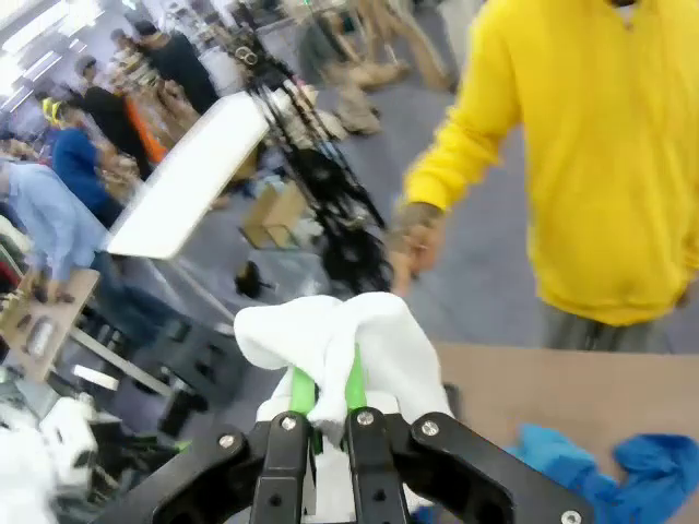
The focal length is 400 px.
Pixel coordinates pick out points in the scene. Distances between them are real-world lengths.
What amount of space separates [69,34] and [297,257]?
533.9cm

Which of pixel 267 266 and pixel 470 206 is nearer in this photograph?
pixel 470 206

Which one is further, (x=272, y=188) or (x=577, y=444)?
(x=272, y=188)

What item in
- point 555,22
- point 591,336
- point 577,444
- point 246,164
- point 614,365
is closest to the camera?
point 555,22

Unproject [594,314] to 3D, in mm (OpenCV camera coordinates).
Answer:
(535, 97, 749)

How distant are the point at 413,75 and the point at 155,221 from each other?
2.795 m

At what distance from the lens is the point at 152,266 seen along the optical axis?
3212 millimetres

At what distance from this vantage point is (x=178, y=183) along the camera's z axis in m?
1.733

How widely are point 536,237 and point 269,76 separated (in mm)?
825

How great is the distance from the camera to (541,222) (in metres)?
0.693

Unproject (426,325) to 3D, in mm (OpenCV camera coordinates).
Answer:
(357, 256, 1812)

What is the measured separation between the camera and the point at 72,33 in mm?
3977

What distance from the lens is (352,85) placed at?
9.317 ft

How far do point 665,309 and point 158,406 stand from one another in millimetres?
2486

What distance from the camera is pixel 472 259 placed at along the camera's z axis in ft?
6.343

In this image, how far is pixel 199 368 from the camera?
2.177 metres

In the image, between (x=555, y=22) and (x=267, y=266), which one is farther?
(x=267, y=266)

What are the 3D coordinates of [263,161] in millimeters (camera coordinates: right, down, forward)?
(-765, -978, 3396)

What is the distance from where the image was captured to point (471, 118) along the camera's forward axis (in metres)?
0.650

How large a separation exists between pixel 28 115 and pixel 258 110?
16.033 feet

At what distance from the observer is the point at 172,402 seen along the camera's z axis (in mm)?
2041

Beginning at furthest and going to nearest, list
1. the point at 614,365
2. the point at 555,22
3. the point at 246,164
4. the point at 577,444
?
the point at 246,164, the point at 614,365, the point at 577,444, the point at 555,22

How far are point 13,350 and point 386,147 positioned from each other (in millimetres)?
2721
